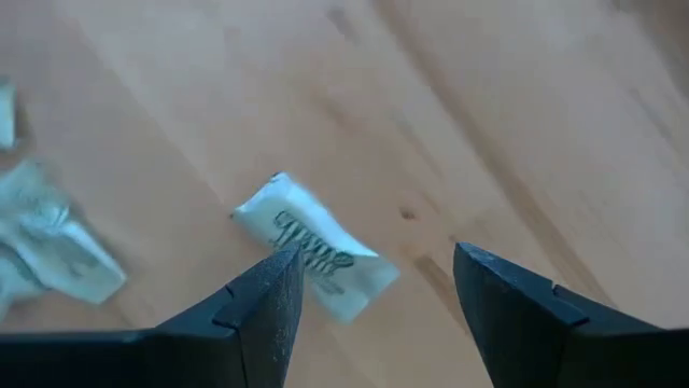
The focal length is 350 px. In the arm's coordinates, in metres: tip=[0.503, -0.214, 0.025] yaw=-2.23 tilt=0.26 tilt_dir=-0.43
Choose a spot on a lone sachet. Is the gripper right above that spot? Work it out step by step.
Lone sachet: at (322, 253)
Spot straight below the gripper: (381, 236)
Error right in the image ≈ -0.022 m
Error up in the image ≈ -0.004 m
Image right, in the arm's axes = (cos(yaw), sin(yaw)) = (cos(-2.23), sin(-2.23)) = (-0.612, -0.790)
Image up, in the arm's axes = (-sin(yaw), cos(yaw)) = (0.790, -0.612)
Move = error right · image right + error up · image up = -0.022 · (-0.612, -0.790) + (-0.004) · (0.790, -0.612) = (0.010, 0.020) m
Target = tip + move = (0.503, -0.214) + (0.010, 0.020) = (0.513, -0.194) m
Length of the move = √(0.010² + 0.020²) = 0.022 m
Lined up (within 0.02 m)? 0.022 ≥ 0.02, so no
